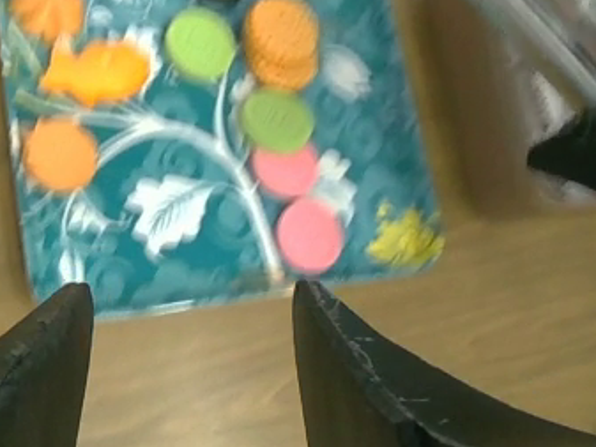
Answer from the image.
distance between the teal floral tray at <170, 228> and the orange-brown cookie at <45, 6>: 14.1 cm
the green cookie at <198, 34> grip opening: 4.4 cm
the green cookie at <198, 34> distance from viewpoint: 41.6 cm
